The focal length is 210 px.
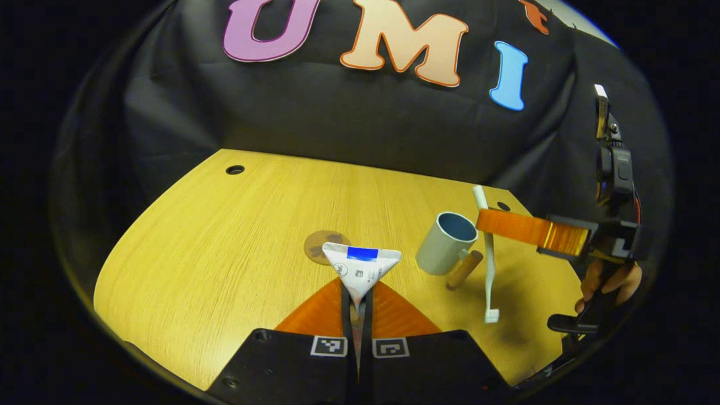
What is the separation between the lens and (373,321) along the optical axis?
89 millimetres

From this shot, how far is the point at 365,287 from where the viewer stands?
11.9 centimetres

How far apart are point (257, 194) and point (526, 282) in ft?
2.24

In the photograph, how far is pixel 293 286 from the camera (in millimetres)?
286

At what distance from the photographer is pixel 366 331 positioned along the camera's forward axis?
0.08m

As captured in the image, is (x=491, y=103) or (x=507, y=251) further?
(x=491, y=103)

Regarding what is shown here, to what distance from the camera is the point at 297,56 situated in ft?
1.34

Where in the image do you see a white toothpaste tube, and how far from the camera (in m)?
[361, 268], 0.126 m

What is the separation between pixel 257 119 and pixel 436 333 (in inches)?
26.02

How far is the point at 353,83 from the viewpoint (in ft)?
1.59

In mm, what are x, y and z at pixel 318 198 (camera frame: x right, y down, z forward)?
(-97, -10, 491)

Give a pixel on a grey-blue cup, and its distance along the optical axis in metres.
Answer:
(446, 242), 0.300 metres

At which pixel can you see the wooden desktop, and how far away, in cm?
(216, 263), 27.7 cm

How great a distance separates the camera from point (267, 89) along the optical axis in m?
0.47

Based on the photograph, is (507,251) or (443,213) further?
(507,251)

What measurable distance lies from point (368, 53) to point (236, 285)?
0.65 metres

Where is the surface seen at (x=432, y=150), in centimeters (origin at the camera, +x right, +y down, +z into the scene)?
(23.6, -19.0, 63.5)

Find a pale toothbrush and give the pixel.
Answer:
[490,272]

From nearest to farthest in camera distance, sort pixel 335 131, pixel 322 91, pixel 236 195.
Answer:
pixel 236 195
pixel 322 91
pixel 335 131

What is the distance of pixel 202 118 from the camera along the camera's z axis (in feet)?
1.57

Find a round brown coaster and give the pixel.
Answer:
(318,243)

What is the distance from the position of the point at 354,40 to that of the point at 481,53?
392 mm
